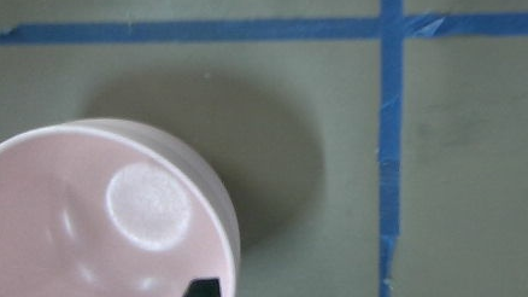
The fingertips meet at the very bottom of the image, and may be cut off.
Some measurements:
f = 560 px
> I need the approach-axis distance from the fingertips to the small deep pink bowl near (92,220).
11.2 centimetres.
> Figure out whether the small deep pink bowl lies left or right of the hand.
Left.
